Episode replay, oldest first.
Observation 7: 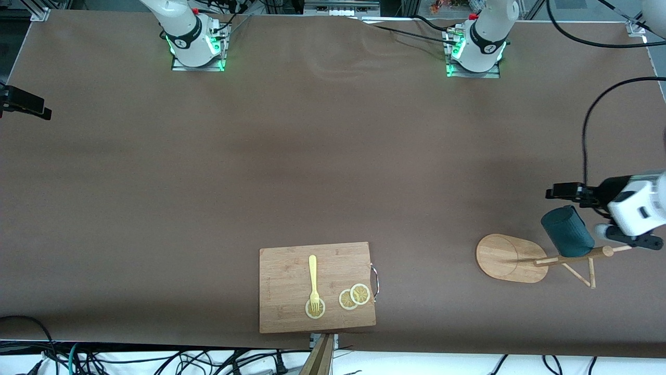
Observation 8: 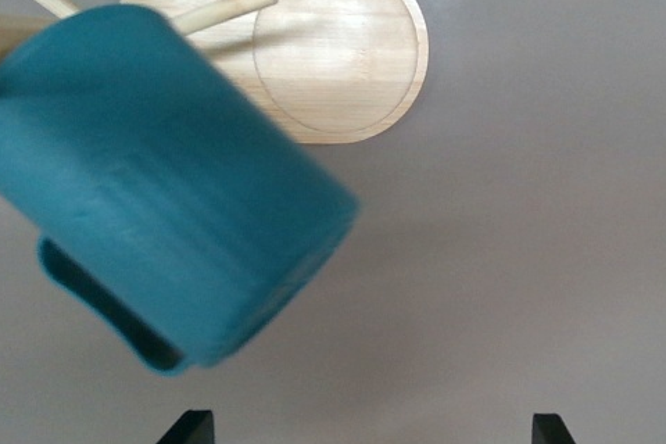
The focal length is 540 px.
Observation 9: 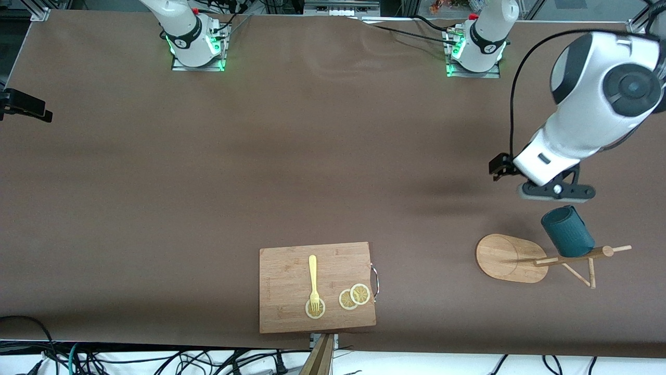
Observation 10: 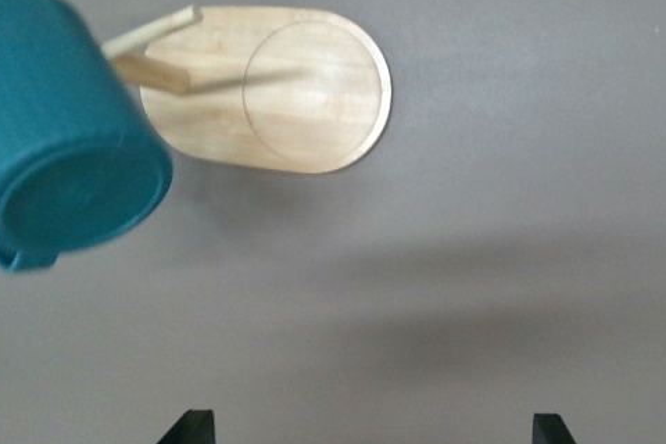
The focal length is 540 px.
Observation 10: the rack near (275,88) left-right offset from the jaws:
104 mm left
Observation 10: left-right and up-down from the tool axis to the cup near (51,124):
124 mm left, 95 mm up
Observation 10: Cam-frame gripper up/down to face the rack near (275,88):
up
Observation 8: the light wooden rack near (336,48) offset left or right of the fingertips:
43 mm left
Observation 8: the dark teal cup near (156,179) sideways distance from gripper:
59 mm left
